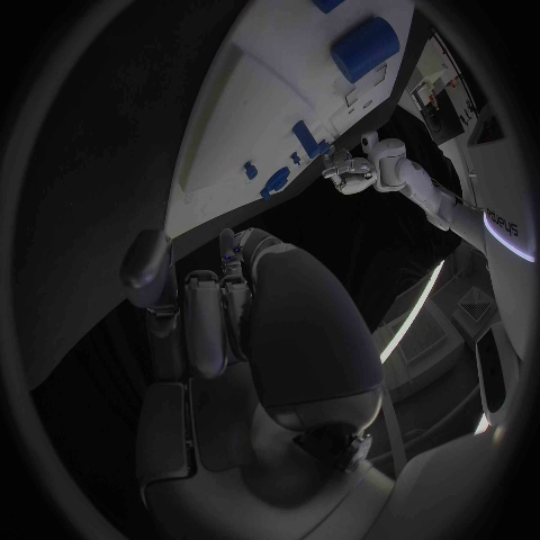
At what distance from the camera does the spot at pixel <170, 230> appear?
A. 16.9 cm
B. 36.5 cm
A. 16.9 cm
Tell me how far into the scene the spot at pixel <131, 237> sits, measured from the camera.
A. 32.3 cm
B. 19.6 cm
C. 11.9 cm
C. 11.9 cm
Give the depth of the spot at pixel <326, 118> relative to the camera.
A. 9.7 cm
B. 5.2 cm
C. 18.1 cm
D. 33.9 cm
C. 18.1 cm
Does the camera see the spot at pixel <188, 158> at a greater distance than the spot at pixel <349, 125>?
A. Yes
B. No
B. No
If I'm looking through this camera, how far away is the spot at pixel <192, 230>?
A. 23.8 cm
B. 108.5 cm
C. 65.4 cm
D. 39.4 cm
A. 23.8 cm
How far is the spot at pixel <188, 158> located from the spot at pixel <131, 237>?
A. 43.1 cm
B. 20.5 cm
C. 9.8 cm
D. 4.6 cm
C. 9.8 cm
